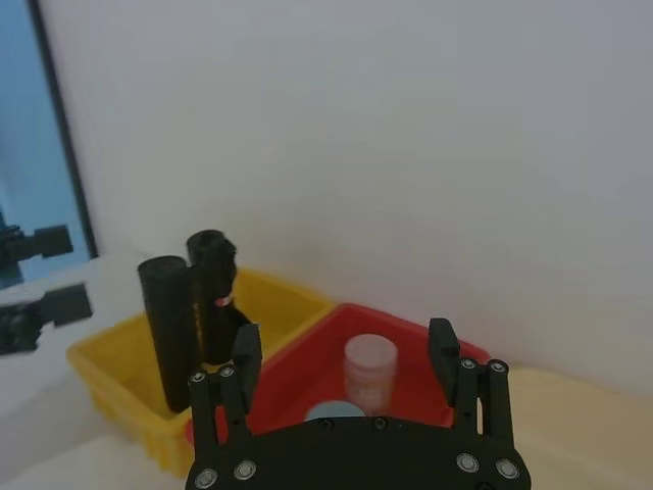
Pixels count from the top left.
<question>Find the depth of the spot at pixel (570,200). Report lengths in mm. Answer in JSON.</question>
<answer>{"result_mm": 324}</answer>
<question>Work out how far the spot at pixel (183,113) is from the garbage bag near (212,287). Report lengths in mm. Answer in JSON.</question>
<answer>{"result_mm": 285}</answer>
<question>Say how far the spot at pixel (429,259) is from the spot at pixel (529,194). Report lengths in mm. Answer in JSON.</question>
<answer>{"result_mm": 119}</answer>
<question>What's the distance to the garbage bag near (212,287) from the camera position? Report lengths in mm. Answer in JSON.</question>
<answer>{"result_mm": 433}</answer>
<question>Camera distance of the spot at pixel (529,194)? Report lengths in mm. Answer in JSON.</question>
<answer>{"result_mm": 342}</answer>
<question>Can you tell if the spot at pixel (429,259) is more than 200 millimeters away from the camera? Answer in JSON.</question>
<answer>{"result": true}</answer>
